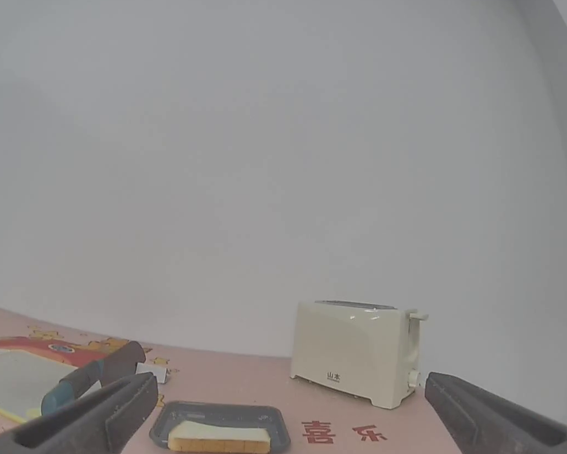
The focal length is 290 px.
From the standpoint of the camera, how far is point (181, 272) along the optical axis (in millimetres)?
705

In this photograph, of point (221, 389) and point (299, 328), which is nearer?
point (221, 389)

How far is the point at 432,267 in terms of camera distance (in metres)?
0.744

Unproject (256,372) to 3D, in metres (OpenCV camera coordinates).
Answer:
(-0.057, 0.297, 0.544)

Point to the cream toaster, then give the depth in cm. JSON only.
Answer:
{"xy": [354, 351], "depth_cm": 44.9}

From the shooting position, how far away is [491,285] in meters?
0.741

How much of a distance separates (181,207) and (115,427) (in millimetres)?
712

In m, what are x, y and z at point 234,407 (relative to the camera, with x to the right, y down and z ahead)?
(-0.069, 0.250, 0.351)

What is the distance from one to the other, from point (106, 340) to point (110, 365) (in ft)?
1.121

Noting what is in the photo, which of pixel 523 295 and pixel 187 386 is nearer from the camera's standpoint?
pixel 187 386

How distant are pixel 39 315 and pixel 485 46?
1862mm

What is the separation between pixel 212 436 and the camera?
0.239 m

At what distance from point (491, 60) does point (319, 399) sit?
1.335 metres

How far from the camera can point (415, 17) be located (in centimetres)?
90.6

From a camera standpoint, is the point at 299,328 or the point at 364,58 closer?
the point at 299,328

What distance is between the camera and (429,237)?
0.761 m

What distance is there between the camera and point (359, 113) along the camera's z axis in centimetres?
81.2

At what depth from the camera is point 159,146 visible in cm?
75.9

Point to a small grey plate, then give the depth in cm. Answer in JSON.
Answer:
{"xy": [265, 419], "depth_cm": 34.4}
